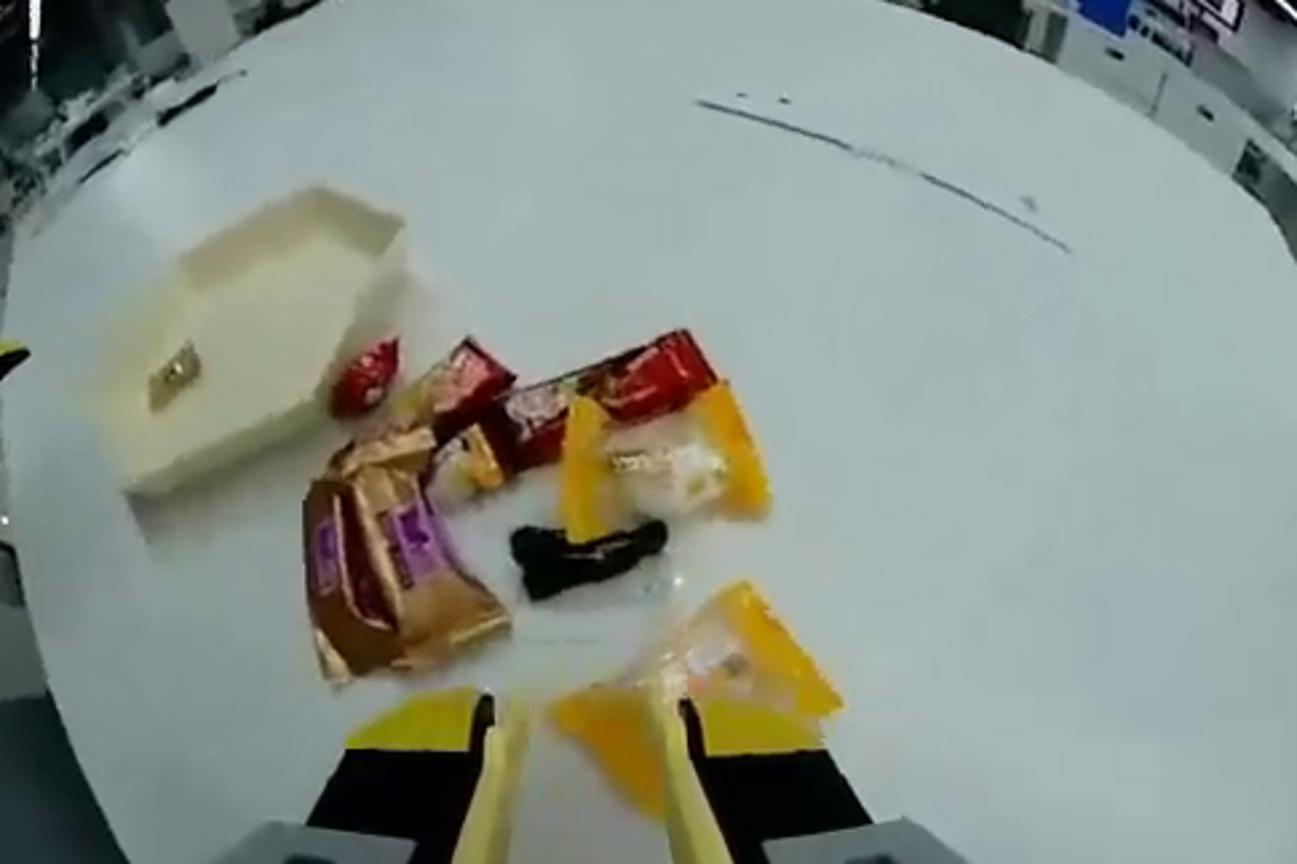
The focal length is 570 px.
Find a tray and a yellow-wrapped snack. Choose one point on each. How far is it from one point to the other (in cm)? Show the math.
Tray: pixel (276, 298), depth ~ 29.4 cm
Yellow-wrapped snack: pixel (669, 466), depth ~ 18.3 cm
Offset across the image ~ 23.4 cm
Depth offset = 29.4 - 18.3 = 11.1 cm
Distance = sqrt(offset across the image**2 + depth offset**2) = sqrt(23.4**2 + 11.1**2) = 25.9 cm
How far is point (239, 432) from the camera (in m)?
0.20
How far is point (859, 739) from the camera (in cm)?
14.6
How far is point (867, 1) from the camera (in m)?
0.57
